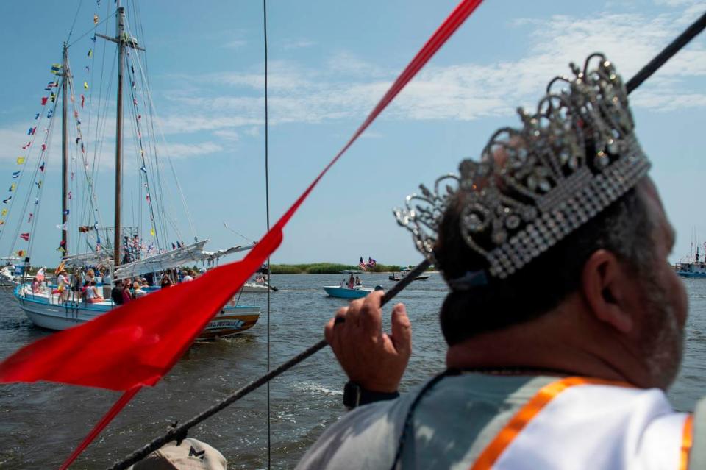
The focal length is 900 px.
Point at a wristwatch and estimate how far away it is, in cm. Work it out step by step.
Pixel: (363, 396)
Edges: (343, 395), (398, 396)
Apparent span = sqrt((398 - 343)**2 + (396 - 395)**2) = 55 px
Real span ~ 5.4 cm
Distance from the camera = focal length * real span / apparent span = 900 * 5.4 / 55 = 88.4 cm
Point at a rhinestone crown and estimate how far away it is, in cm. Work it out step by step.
Pixel: (540, 173)
Edges: (427, 257), (628, 107)
Apparent span = sqrt((628 - 427)**2 + (257 - 107)**2) = 251 px
Real span ~ 23.9 cm
Distance from the camera = focal length * real span / apparent span = 900 * 23.9 / 251 = 85.7 cm
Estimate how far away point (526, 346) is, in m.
0.857
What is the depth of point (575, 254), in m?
0.857
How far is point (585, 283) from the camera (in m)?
0.857
